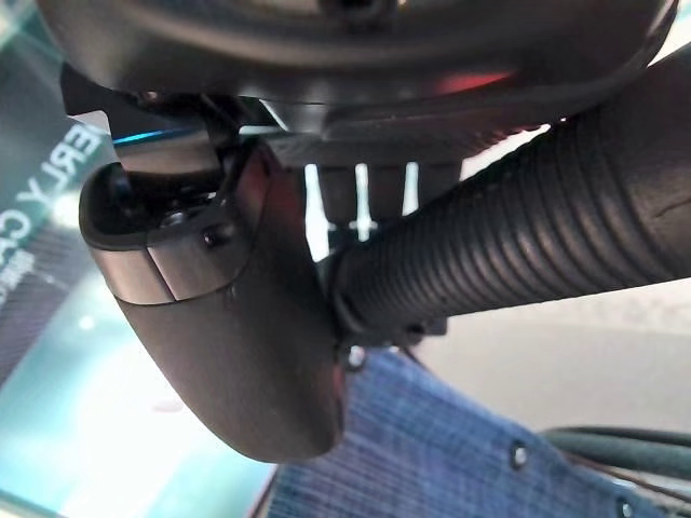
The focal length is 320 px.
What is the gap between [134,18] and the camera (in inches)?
1.66

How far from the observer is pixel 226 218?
0.06m

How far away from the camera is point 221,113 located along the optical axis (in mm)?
59

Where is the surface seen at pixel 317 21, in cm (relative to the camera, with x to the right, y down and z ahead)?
(-0.4, -3.4, 4.5)

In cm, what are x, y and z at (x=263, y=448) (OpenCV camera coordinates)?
(-2.2, 4.9, 8.9)

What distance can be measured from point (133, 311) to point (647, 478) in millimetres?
361

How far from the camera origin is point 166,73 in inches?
1.84

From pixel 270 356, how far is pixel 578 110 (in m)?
0.08

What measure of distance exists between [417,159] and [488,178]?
0.02m

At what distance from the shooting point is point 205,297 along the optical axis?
0.205ft

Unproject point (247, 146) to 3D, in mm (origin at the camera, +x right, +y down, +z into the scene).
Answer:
(-19, -24, 64)

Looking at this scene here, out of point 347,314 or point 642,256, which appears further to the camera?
point 347,314

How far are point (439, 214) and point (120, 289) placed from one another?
7.3 cm

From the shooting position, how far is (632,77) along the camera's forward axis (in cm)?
5.4

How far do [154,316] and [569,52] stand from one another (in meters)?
0.08

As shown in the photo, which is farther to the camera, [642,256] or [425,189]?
[425,189]

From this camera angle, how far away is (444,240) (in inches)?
3.26

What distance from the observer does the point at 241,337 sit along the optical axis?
6.9cm

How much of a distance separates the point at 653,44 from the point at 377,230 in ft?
0.25

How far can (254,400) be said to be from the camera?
79mm
